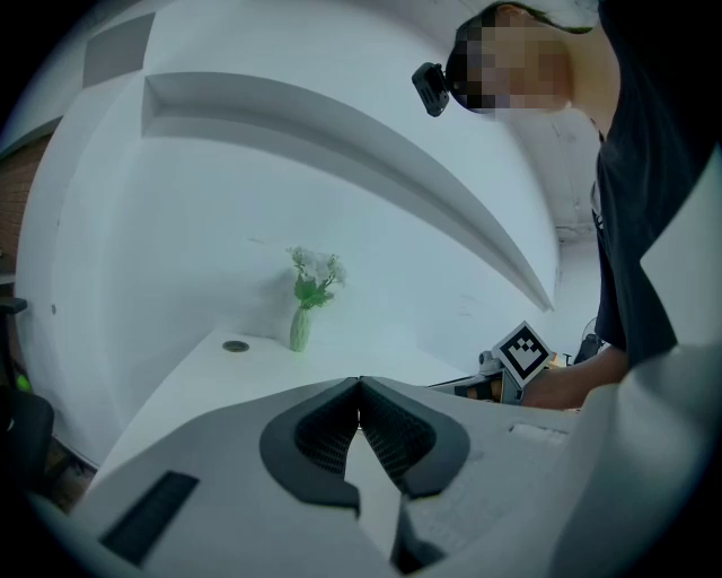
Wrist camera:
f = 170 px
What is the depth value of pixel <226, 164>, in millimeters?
roughly 375 millimeters
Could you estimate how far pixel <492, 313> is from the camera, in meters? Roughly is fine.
roughly 1.15 meters
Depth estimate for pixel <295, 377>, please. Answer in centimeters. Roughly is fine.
roughly 34 centimeters
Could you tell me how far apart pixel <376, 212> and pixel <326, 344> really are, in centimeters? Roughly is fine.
roughly 52 centimeters
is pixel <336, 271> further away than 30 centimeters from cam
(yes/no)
yes
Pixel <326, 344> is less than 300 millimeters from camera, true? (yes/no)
no
